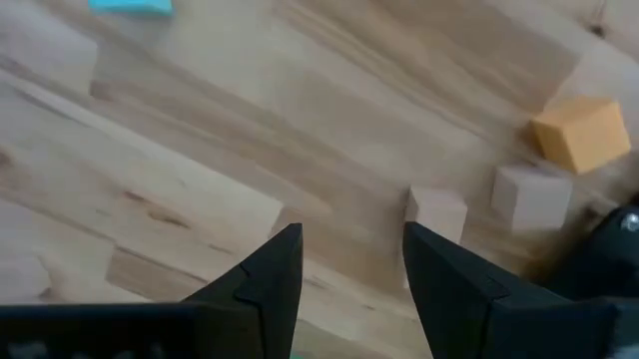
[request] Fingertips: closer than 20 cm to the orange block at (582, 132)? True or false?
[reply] true
